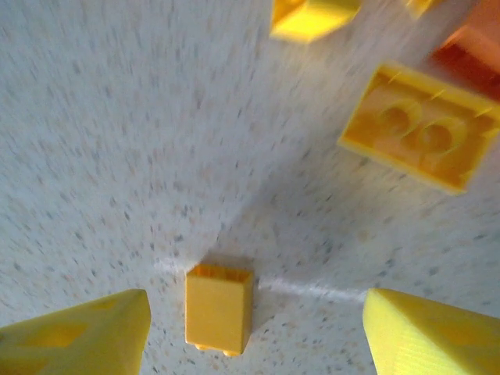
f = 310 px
Edge to edge, the small yellow brick at (219, 308) spans three centimetres.
From the lens, the small yellow brick at (219, 308) is about fifteen centimetres away.
The estimated distance from the larger yellow brick at (422, 129) to the small yellow brick at (219, 308) is twelve centimetres.
